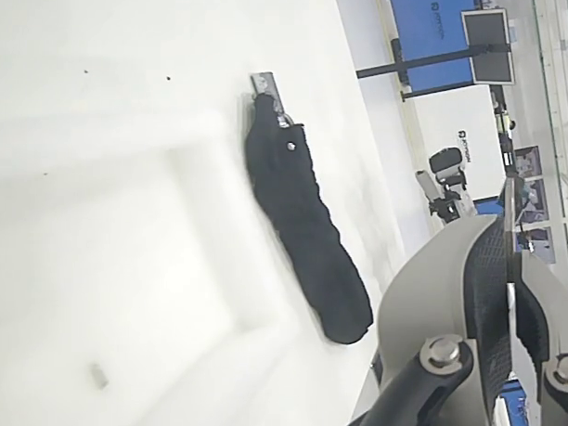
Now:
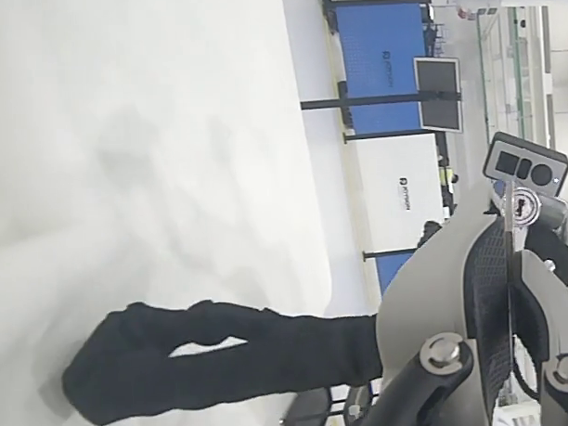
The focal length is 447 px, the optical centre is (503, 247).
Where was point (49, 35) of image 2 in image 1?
[194, 128]
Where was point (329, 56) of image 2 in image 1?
[379, 14]
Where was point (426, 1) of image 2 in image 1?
out of view
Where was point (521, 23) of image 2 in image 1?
out of view
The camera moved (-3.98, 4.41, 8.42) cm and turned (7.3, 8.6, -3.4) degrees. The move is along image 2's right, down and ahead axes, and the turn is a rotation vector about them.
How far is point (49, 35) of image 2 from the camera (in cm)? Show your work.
Match in image 1: (194, 128)
Lens distortion: too large to triangulate
Estimated depth ≈ 20.7 cm
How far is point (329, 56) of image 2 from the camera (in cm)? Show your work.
Match in image 1: (379, 14)
Lens distortion: small
Corrected for the turn = (379, 14) rotated by (-7.3, -8.6, 3.4) degrees = (325, 64)
Shift in y = 64 − 56 = 8 px, too small to triangulate
Estimated depth ≈ 422.2 cm
